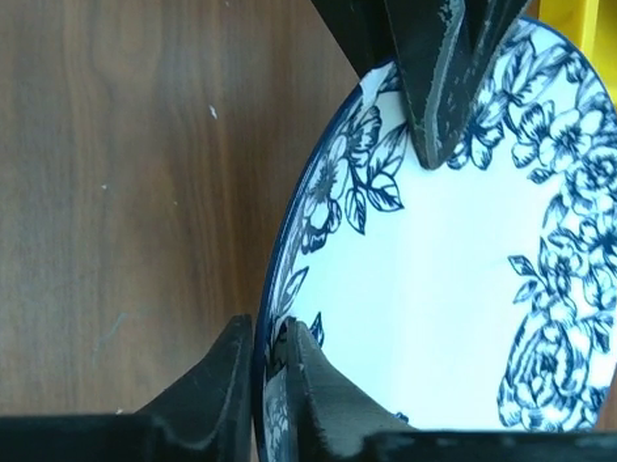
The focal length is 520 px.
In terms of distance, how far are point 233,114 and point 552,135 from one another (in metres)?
0.210

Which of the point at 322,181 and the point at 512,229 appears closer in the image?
the point at 322,181

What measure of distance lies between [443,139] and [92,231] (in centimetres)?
24.4

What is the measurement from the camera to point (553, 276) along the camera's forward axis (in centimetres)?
23.4

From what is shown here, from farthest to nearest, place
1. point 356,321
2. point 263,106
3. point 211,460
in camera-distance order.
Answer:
point 263,106
point 356,321
point 211,460

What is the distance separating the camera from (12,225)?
12.22 inches

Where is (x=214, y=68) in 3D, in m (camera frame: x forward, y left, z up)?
(0.353, 0.064, 0.110)

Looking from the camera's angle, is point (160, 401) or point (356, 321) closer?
point (160, 401)

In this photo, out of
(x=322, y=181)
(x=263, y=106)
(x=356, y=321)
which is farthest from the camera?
(x=263, y=106)

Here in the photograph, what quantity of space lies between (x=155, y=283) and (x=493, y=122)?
9.24 inches

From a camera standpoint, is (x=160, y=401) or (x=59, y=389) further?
(x=59, y=389)

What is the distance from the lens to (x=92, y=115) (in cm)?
32.7

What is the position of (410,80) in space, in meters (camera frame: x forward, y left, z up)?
(0.148, -0.028, 0.042)

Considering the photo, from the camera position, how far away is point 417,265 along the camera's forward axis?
0.631 feet

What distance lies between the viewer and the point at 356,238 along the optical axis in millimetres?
172

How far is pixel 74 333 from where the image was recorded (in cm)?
32.2

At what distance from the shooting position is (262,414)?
0.428 ft

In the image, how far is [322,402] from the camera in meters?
0.084

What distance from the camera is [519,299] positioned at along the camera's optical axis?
0.743ft

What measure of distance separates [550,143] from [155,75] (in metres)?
0.244

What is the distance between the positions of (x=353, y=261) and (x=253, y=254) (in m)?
0.197

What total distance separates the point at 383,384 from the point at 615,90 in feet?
1.042

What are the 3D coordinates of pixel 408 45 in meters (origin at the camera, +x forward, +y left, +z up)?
(0.140, -0.026, 0.048)
